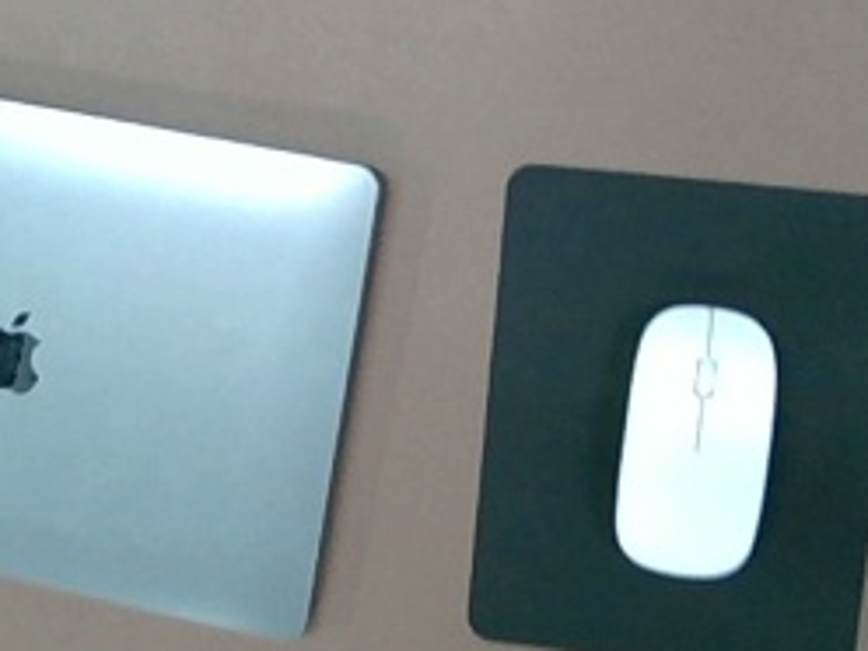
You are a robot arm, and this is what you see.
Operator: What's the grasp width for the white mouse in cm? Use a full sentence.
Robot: The real width of the white mouse is roughly 6.0 centimeters.
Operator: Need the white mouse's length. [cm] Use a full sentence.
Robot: The estimated length of the white mouse is 11.2 centimeters.
